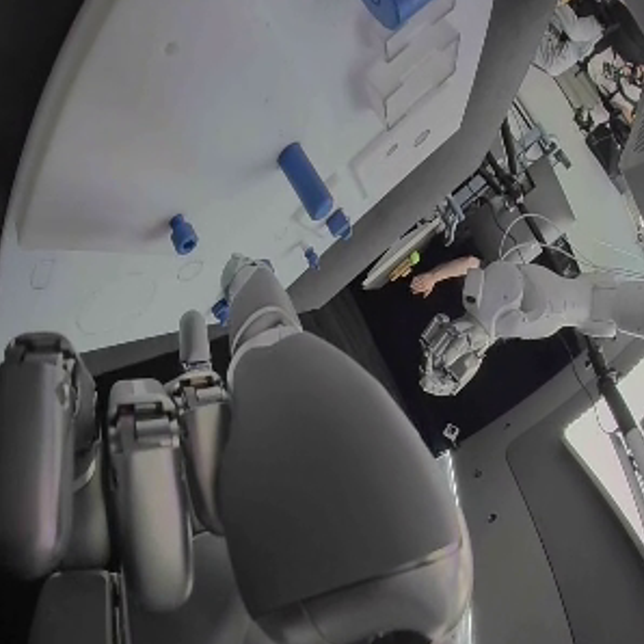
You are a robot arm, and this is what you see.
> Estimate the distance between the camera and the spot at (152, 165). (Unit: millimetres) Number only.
104
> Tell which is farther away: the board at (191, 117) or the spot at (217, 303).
spot at (217, 303)
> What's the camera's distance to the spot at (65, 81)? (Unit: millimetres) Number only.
56
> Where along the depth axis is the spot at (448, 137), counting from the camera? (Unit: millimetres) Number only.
360
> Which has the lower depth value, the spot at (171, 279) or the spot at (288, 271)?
spot at (171, 279)
